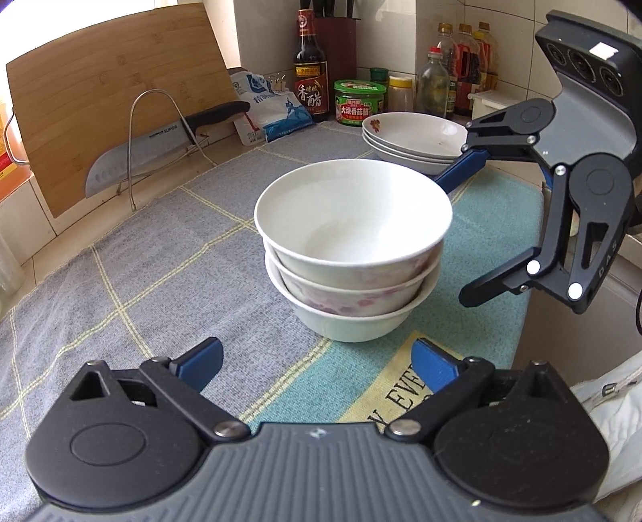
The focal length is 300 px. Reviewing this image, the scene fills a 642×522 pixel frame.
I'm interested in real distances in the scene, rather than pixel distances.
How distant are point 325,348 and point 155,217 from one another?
0.881 ft

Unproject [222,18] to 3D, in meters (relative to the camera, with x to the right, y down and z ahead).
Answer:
(-0.186, -0.491, 0.412)

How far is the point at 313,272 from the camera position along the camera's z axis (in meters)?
0.13

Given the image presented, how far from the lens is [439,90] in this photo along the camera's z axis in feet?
1.52

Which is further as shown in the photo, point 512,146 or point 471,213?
point 471,213

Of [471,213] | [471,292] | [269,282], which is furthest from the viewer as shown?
[471,213]

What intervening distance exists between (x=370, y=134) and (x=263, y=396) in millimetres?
330

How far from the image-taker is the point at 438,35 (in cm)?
45.8

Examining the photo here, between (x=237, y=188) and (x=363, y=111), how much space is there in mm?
299

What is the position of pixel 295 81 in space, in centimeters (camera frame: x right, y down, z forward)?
(-4.6, -38.2, 52.9)

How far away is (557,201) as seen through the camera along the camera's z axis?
11.8cm

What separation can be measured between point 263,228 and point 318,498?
134 millimetres

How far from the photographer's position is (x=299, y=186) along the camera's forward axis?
195mm

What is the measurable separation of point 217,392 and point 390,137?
427mm

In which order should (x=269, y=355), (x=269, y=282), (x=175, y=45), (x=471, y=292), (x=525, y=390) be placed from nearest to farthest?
(x=525, y=390) < (x=471, y=292) < (x=269, y=355) < (x=269, y=282) < (x=175, y=45)

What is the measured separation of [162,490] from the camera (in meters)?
0.04

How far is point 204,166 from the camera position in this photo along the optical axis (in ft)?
1.41

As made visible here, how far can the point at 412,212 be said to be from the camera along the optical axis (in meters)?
0.19

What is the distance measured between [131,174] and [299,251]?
306 mm

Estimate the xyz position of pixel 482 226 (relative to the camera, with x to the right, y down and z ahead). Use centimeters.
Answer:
(17.6, -4.5, 28.4)

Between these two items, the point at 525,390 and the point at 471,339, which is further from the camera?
the point at 471,339

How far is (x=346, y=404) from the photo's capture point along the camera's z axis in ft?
0.54

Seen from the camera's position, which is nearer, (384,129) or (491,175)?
(491,175)
